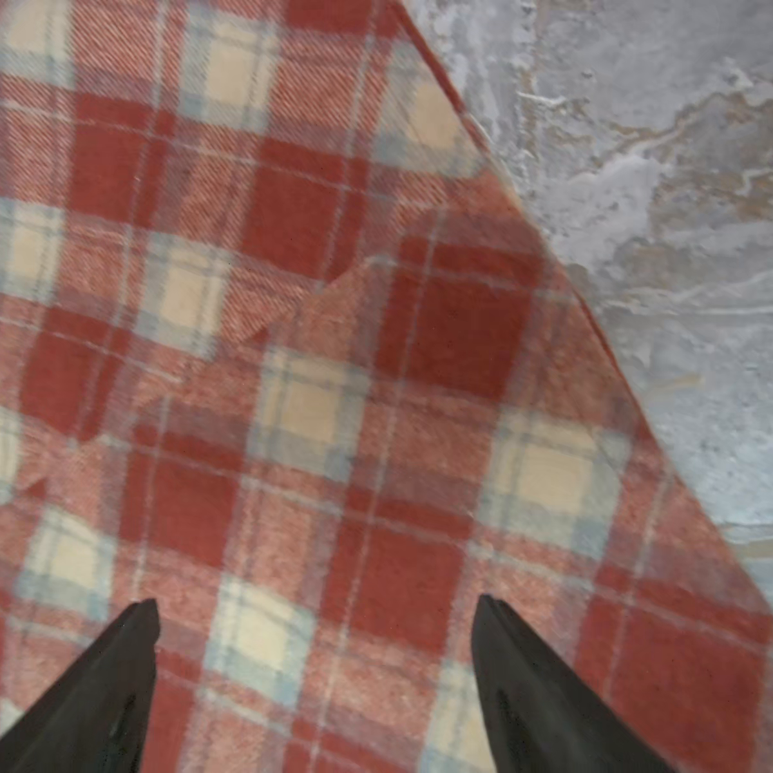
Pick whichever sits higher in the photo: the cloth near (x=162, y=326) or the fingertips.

The cloth near (x=162, y=326).

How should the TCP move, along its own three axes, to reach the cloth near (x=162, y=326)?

Left by 0.074 metres, up by 0.023 metres, forward by 0.119 metres.

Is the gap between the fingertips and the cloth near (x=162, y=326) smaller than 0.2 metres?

Yes.

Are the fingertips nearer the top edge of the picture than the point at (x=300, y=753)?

Yes.

